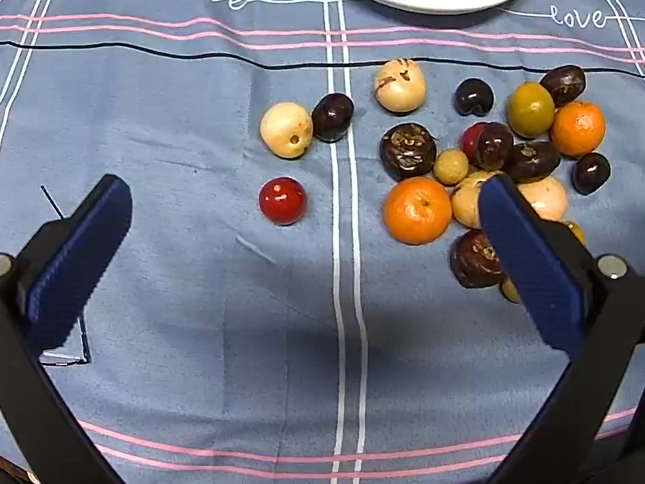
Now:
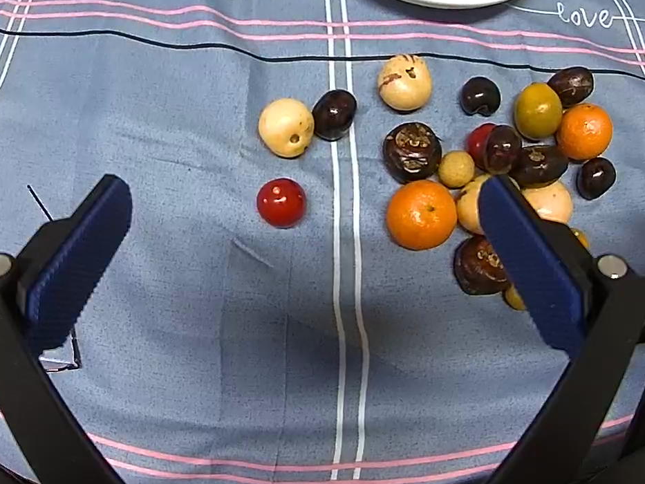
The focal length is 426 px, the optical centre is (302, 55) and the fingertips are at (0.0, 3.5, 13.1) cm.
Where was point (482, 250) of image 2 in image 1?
[478, 243]
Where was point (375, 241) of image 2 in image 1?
[373, 237]
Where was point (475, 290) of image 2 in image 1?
[473, 282]
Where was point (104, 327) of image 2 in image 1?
[111, 322]
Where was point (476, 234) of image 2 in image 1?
[472, 228]
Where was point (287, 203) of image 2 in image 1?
[287, 200]
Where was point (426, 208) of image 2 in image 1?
[420, 203]
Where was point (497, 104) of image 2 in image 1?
[490, 104]
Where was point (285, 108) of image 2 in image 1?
[285, 111]
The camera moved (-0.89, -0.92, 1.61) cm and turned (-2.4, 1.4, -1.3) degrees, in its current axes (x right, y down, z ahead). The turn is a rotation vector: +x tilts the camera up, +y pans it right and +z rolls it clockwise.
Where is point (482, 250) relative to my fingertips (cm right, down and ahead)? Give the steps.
In image 1: (478, 243)
Lens distortion: too large to triangulate
Estimated depth ~ 23.0 cm
Right of the camera ~ 11.3 cm
Down from the camera ~ 12.3 cm
From the fingertips = (right, down, depth) - fingertips = (11.3, 12.3, 23.0) - (0.0, 3.5, 13.1) = (11.3, 8.8, 9.9) cm
Would the fingertips close on that exact spot? no
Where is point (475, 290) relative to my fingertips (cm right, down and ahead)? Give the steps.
In image 1: (473, 282)
Lens distortion: too large to triangulate
Estimated depth ~ 21.9 cm
Right of the camera ~ 10.7 cm
Down from the camera ~ 14.6 cm
From the fingertips = (right, down, depth) - fingertips = (10.7, 14.6, 21.9) - (0.0, 3.5, 13.1) = (10.7, 11.1, 8.8) cm
Would the fingertips close on that exact spot? no
